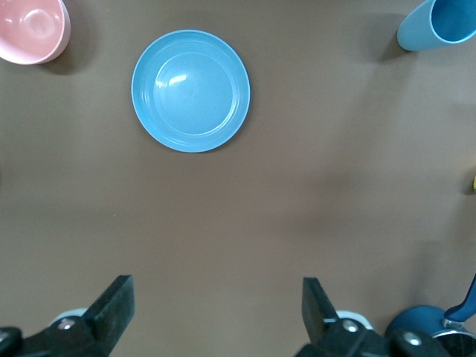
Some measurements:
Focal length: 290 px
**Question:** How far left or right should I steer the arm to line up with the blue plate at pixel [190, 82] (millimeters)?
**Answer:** left 71 mm

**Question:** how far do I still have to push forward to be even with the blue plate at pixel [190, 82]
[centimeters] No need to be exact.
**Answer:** 36 cm

